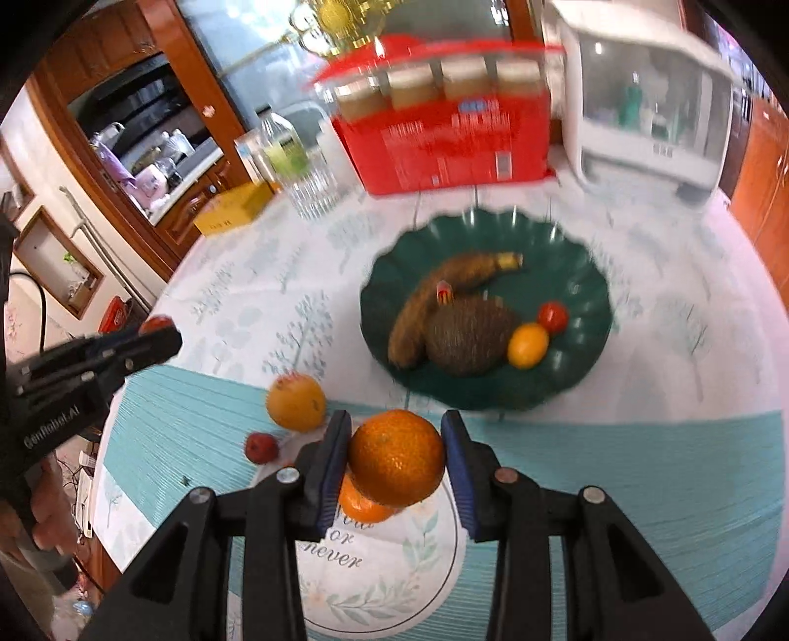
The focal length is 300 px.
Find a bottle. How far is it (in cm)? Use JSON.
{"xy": [308, 190], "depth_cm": 44.0}
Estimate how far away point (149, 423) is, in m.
0.331
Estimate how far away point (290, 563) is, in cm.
5.0
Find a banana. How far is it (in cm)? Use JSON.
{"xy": [464, 272], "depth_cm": 26.7}
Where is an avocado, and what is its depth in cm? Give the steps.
Pixel: (467, 337)
Edge pixels: (432, 316), (506, 351)
Size in the image = √((506 - 432)² + (351 - 316)²) = 82 px
Actual size ≈ 6.4 cm
Distance from the camera = focal length × actual size / size in the image = 300 × 6.4 / 82 = 23.4 cm
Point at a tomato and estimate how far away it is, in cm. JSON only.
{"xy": [555, 317], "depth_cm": 23.1}
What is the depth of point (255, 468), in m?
0.258
